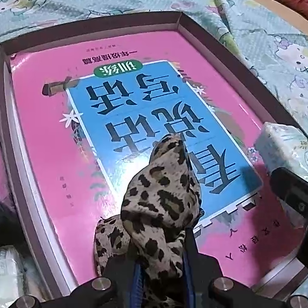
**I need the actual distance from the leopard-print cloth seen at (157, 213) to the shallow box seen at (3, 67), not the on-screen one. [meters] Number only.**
0.216

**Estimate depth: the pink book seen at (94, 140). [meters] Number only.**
0.192

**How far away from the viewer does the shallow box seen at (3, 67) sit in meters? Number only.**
0.201

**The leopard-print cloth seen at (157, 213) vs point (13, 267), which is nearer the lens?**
leopard-print cloth seen at (157, 213)

